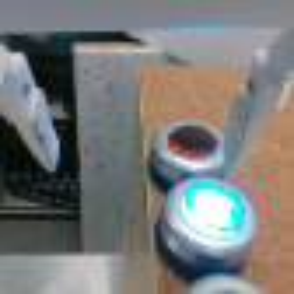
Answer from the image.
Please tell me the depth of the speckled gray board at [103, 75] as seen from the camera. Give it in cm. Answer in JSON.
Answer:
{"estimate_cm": 119.0}
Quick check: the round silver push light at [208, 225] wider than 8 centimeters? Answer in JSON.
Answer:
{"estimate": false}
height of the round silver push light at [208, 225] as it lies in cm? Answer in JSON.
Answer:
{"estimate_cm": 4.4}
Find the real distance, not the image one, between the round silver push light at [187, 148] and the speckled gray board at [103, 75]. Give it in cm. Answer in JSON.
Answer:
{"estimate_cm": 93.3}
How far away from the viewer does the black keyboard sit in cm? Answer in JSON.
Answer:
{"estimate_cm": 194.4}
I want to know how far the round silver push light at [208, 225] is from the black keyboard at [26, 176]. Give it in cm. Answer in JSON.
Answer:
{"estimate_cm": 184.1}
